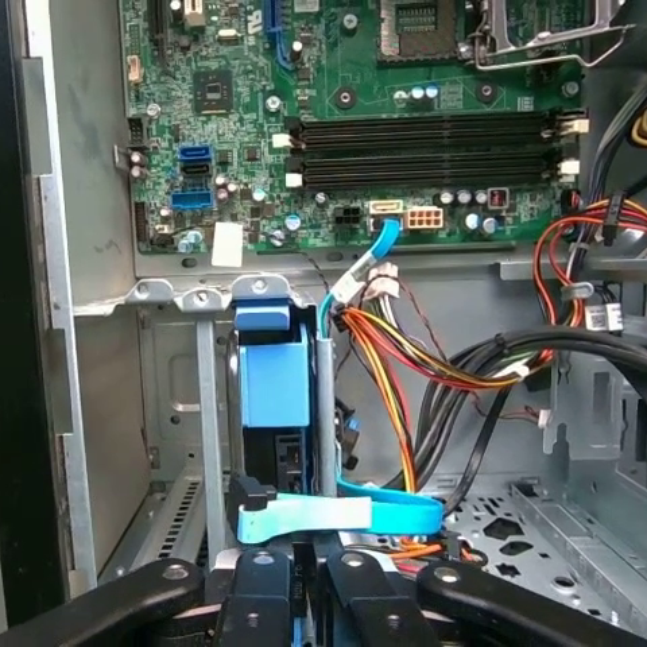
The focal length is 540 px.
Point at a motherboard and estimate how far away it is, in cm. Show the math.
Location: (305, 121)
Opposite edges: (130, 126), (572, 126)
Span in pixels = 572 − 130 = 442 px
Physical span ≈ 23.4 cm
Depth = focal length × physical span ÷ span in pixels = 540 × 23.4 ÷ 442 = 28.6 cm
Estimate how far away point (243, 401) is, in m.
0.170
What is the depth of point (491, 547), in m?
0.266
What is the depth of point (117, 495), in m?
0.263
